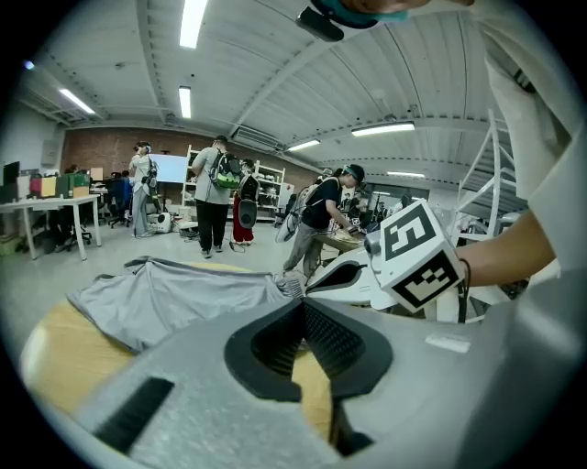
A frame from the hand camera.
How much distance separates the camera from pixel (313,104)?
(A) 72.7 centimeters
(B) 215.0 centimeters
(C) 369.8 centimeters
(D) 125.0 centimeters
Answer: (B) 215.0 centimeters
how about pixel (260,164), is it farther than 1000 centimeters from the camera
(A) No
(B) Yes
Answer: (A) No
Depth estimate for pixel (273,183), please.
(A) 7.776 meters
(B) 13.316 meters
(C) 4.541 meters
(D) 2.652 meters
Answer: (C) 4.541 meters
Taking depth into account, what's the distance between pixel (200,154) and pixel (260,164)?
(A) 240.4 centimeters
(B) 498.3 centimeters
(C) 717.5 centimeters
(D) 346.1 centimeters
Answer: (D) 346.1 centimeters
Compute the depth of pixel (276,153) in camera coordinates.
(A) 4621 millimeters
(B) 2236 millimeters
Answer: (A) 4621 millimeters
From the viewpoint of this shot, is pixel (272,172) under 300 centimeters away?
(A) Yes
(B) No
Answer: (B) No
